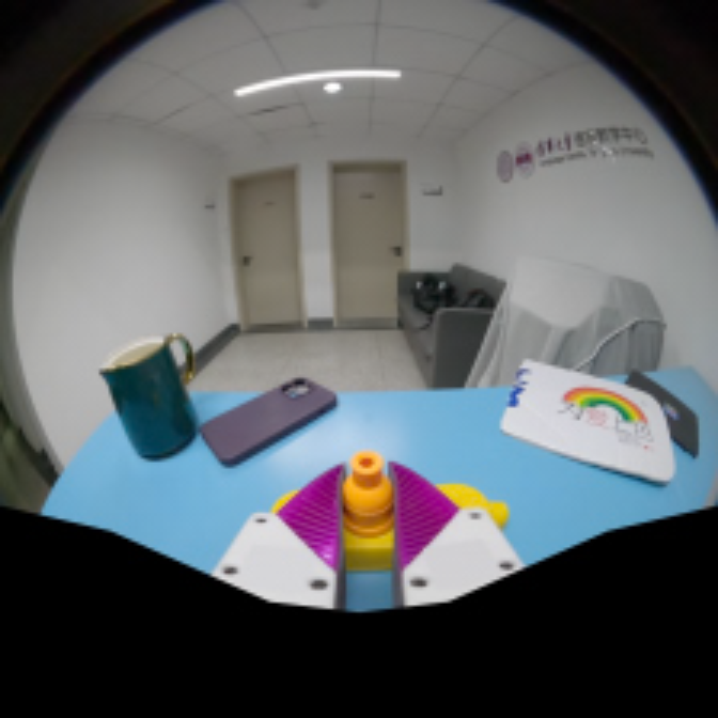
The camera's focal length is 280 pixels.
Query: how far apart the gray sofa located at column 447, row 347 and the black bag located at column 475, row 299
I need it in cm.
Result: around 67.2 centimeters
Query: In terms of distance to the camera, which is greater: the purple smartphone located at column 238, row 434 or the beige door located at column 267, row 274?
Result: the beige door
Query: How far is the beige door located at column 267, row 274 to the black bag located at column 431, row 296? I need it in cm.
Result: around 208.6 centimeters
